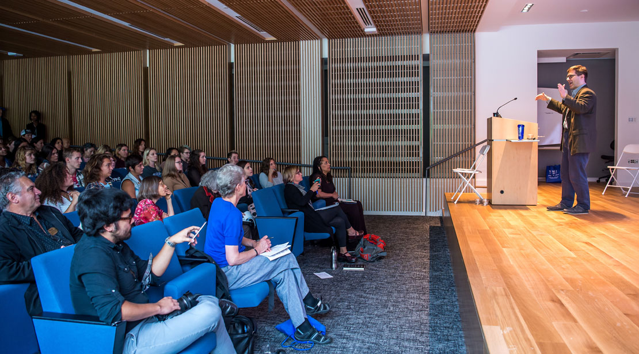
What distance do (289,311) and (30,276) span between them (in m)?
1.78

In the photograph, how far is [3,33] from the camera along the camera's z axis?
8664mm

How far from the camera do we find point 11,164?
8180 mm

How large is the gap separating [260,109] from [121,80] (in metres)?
3.38

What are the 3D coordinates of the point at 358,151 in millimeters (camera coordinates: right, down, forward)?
(846, -543, 10078)

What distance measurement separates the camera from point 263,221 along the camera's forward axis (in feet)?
18.2

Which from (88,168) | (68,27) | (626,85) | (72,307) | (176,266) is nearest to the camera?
(72,307)

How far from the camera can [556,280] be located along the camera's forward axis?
347cm

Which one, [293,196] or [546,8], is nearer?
[293,196]

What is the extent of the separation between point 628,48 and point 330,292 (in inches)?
339

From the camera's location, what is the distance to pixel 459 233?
5.18 meters

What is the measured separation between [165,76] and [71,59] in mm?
2480

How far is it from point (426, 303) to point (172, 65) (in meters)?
8.26

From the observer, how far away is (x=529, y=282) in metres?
3.41

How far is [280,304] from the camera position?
180 inches

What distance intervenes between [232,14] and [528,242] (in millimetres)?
5751

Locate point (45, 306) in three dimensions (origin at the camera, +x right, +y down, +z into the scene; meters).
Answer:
(-1.46, 0.69, 2.50)

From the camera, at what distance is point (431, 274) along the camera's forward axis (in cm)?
559

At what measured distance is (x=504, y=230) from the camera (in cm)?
521

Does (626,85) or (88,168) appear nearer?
(88,168)

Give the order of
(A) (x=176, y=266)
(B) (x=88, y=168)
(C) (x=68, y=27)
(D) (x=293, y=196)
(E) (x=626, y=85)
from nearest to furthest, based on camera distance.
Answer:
(A) (x=176, y=266), (B) (x=88, y=168), (D) (x=293, y=196), (C) (x=68, y=27), (E) (x=626, y=85)

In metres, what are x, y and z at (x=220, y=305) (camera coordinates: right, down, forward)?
(-0.65, 0.85, 3.10)

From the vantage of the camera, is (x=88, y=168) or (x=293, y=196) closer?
(x=88, y=168)
